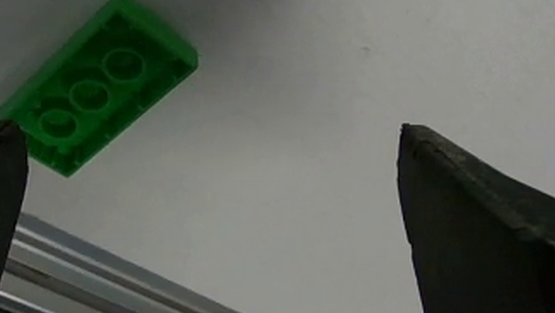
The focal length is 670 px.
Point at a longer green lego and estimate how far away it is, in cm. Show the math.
Pixel: (127, 57)
Endpoints: (62, 49), (132, 122)
Size in the image = sqrt((132 - 62)^2 + (122 - 49)^2) = 101 px
True size: about 3.3 cm
Depth = focal length * true size / size in the image = 670 * 3.3 / 101 = 21.9 cm
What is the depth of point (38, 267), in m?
0.282
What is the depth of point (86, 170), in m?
0.241
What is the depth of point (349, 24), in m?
0.210
